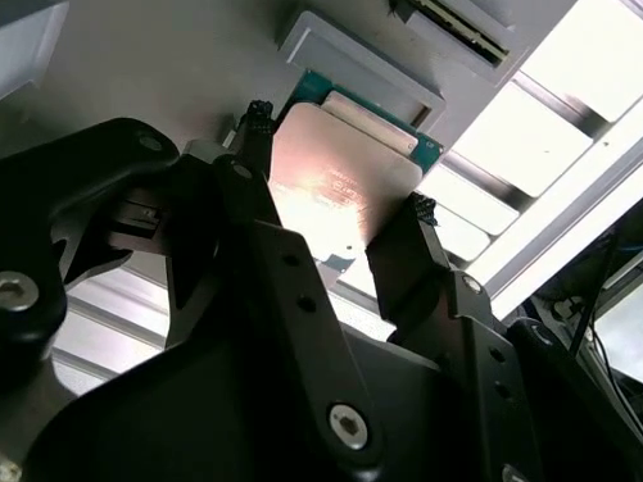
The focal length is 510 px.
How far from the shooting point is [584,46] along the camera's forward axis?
18.0 cm

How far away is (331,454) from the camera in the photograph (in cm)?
5.9

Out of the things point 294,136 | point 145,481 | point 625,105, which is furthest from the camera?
point 625,105

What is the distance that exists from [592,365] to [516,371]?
1115mm

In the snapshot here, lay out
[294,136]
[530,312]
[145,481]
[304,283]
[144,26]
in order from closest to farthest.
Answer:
[145,481], [304,283], [294,136], [144,26], [530,312]

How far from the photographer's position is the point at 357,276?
23.9 centimetres

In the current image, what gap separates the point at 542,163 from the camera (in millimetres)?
206

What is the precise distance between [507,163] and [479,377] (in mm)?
140

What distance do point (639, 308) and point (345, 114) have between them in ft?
4.33

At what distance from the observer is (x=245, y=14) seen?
164 millimetres

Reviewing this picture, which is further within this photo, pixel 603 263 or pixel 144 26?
pixel 603 263

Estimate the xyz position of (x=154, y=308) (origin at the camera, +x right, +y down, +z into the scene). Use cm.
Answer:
(-8.3, 3.3, 25.0)

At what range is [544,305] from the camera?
4.452 ft

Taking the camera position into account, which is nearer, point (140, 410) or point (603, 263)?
point (140, 410)

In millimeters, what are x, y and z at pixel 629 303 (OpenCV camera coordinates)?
(707, 142, 1212)

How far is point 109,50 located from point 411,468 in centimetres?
16.3

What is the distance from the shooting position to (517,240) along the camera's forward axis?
0.23 metres

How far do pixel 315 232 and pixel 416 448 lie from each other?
8.6cm

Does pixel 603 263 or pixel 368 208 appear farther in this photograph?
pixel 603 263

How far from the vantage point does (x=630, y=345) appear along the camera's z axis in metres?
1.30

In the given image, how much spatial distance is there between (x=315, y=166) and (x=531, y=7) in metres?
0.09

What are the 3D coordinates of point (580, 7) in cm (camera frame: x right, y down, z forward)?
(8.7, -7.9, 17.1)

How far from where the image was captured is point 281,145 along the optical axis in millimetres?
136
